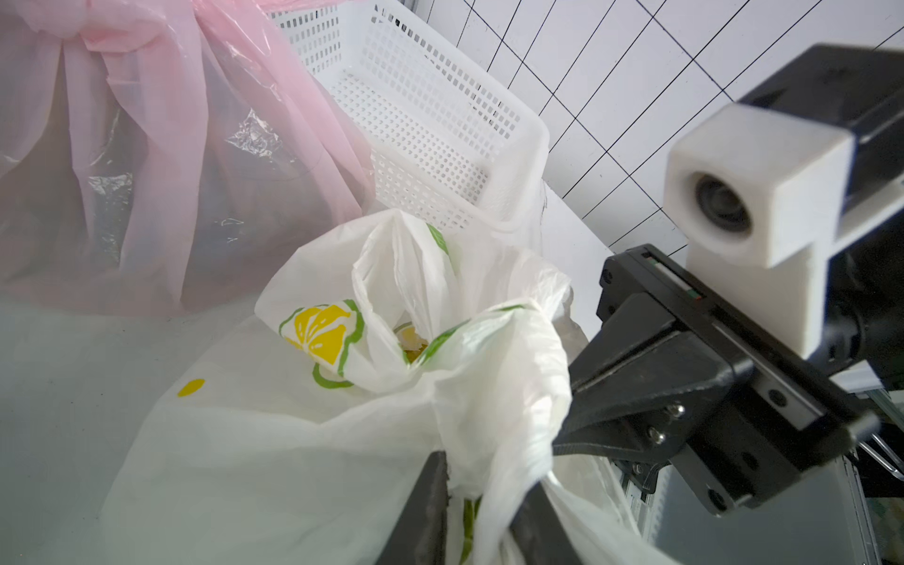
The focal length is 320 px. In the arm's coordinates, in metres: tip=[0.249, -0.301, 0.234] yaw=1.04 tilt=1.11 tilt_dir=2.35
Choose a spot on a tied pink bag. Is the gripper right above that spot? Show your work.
Tied pink bag: pixel (183, 157)
Going straight down, the gripper lands at: (466, 462)
Offset right in the image ≈ -0.140 m
Offset up in the image ≈ 0.146 m
Image right, in the arm's axes = (cos(yaw), sin(yaw)) = (cos(1.04), sin(1.04)) = (0.506, 0.862)
Image up, in the arm's axes = (-sin(yaw), cos(yaw)) = (-0.862, 0.506)
Move = offset right · image right + offset up · image up = -0.140 · (0.506, 0.862) + 0.146 · (-0.862, 0.506) = (-0.197, -0.047) m
New position = tip + move = (0.249, -0.301) + (-0.197, -0.047) = (0.052, -0.348) m
Length of the move = √((-0.197)² + (-0.047)²) = 0.203 m
Lined up (within 0.02 m)? 0.203 ≥ 0.02, so no
